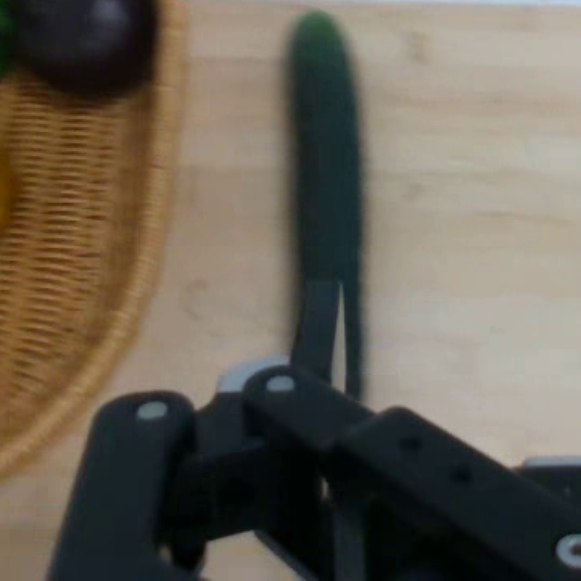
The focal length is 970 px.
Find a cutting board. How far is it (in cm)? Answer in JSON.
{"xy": [568, 279], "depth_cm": 52.1}
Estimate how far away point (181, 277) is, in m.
0.519
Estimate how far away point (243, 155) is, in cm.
55.2
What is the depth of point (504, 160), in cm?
55.2
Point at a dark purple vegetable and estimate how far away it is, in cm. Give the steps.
Location: (86, 5)
Endpoints: (18, 17), (155, 17)
Size in the image = 155 - 18 = 137 px
True size ≈ 6.8 cm
Depth = focal length · true size / size in the image = 970 · 6.8 / 137 = 48.1 cm
